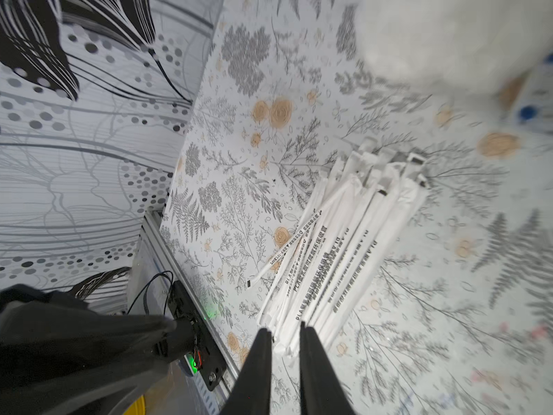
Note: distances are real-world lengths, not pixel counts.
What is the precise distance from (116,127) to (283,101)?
36.6cm

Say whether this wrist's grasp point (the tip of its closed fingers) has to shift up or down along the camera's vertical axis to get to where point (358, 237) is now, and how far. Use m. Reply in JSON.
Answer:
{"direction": "up", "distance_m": 0.021}

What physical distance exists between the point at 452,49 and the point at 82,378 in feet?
0.868

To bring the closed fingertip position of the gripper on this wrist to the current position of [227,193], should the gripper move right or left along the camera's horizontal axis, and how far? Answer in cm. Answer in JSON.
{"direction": "left", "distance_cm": 8.5}

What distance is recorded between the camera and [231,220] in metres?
0.389

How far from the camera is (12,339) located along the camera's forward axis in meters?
0.124

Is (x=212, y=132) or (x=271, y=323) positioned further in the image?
(x=212, y=132)

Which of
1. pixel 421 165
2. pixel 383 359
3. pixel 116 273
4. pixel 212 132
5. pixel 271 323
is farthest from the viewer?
pixel 116 273

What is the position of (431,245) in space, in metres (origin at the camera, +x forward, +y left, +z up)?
(0.204, -0.140, -0.032)

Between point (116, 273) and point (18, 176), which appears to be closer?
point (18, 176)

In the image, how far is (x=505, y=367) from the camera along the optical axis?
173mm

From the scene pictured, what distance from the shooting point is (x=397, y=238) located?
0.732 ft

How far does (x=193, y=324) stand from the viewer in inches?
17.42

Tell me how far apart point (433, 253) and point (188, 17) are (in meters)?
0.544

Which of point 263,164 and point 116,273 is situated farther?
point 116,273

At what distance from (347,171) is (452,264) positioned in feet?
0.400

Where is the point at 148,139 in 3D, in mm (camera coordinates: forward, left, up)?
(526, 283, 140)

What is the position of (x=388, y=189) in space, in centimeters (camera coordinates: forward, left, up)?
(21.8, -10.8, 1.6)

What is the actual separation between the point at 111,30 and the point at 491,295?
596 millimetres

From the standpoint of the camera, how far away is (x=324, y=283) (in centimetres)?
26.0

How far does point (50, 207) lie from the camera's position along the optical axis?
0.481 meters

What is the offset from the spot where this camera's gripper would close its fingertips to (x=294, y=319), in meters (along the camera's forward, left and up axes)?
(0.191, -0.018, -0.078)

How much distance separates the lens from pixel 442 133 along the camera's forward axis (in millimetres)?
198

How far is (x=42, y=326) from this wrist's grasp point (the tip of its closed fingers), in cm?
13.3

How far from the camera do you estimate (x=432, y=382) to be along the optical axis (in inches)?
8.05

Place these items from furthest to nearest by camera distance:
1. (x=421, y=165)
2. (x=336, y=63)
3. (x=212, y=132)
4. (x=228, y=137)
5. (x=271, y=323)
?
(x=212, y=132) → (x=228, y=137) → (x=271, y=323) → (x=336, y=63) → (x=421, y=165)

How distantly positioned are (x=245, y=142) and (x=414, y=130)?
0.236 meters
